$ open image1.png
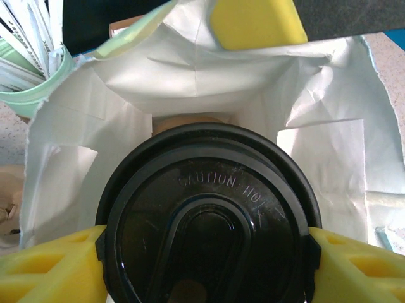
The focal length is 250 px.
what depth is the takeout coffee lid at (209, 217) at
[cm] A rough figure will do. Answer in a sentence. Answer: The z-distance from the camera to the takeout coffee lid at (209, 217) is 8 centimetres.
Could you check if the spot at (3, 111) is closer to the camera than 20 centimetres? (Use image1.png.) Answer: no
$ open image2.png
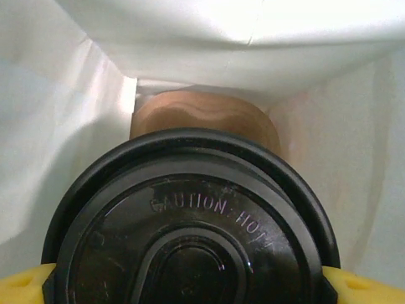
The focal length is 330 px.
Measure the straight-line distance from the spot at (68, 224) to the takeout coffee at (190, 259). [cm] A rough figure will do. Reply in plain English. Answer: Straight-line distance, the spot at (68, 224) to the takeout coffee at (190, 259): 4 centimetres.
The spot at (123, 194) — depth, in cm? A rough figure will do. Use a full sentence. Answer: The distance from the camera to the spot at (123, 194) comes out to 8 centimetres.
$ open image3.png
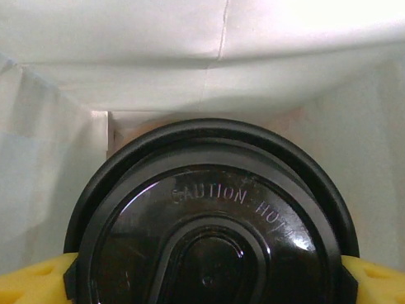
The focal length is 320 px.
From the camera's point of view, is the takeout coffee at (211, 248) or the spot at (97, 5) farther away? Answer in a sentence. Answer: Depth comparison of the spot at (97, 5) and the takeout coffee at (211, 248): the farther is the spot at (97, 5).
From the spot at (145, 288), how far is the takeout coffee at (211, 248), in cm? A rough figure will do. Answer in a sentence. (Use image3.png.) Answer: The straight-line distance between the spot at (145, 288) and the takeout coffee at (211, 248) is 2 centimetres.
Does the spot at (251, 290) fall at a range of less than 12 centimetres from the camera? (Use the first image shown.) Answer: yes
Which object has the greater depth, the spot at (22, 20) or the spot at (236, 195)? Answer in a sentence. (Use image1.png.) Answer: Of the pair the spot at (22, 20) and the spot at (236, 195), the one farther out is the spot at (22, 20).
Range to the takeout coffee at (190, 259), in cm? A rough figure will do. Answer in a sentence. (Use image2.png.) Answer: In camera coordinates, the takeout coffee at (190, 259) has a depth of 8 centimetres.
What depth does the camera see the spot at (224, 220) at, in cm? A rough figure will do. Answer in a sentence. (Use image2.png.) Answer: The distance between the lens and the spot at (224, 220) is 9 centimetres.
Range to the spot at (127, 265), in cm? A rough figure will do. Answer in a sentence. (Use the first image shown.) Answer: The distance from the camera to the spot at (127, 265) is 8 centimetres.
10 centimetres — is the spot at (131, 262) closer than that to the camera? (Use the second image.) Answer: yes
